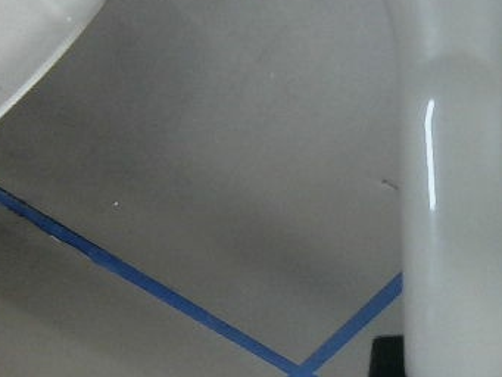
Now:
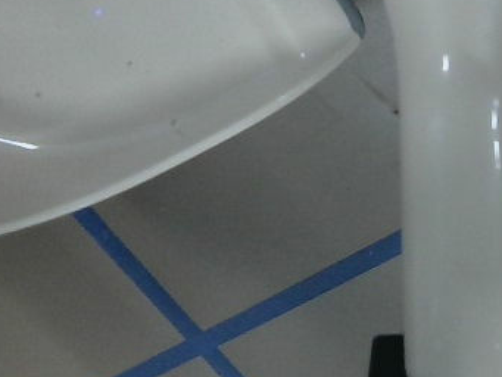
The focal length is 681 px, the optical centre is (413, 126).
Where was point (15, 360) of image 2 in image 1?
out of view
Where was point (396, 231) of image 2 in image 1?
hidden
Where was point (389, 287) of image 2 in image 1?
hidden
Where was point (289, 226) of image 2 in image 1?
[334, 279]
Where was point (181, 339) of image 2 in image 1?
out of view
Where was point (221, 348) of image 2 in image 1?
[314, 375]
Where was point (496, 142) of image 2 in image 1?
moved
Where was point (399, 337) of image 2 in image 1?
on the gripper
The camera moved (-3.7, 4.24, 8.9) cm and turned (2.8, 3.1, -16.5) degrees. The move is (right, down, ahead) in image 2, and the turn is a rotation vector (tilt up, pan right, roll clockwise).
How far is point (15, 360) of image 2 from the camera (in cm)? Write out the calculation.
Same point in image 1: out of view, so can't triangulate
Estimated depth ≈ 31.9 cm
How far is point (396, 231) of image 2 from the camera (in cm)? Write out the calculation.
Same point in image 1: hidden, so can't triangulate
Estimated depth ≈ 27.1 cm
